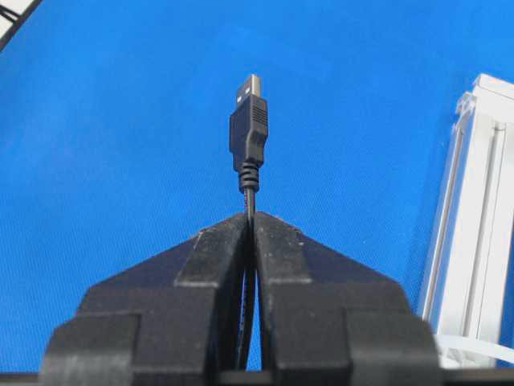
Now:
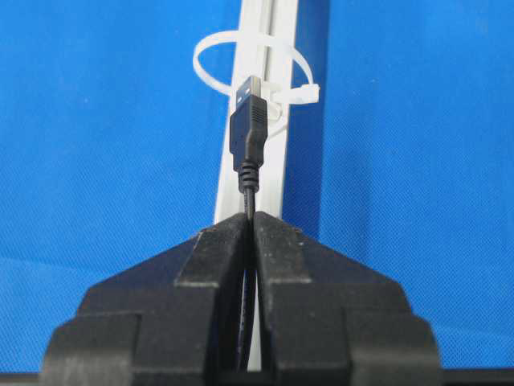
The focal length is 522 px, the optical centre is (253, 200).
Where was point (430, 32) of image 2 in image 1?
out of view
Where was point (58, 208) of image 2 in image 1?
out of view
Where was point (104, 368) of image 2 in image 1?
on the gripper
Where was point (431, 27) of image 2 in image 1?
out of view
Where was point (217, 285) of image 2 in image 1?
on the gripper
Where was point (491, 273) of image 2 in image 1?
out of view
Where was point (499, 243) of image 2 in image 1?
out of view
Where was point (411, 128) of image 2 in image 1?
out of view
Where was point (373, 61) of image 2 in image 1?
out of view
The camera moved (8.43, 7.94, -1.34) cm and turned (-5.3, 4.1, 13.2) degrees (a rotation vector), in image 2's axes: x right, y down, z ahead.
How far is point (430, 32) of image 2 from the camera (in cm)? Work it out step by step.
Same point in image 1: out of view, so can't triangulate
Depth ≈ 31.6 cm
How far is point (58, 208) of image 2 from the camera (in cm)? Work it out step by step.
Same point in image 1: out of view, so can't triangulate
Depth ≈ 25.1 cm
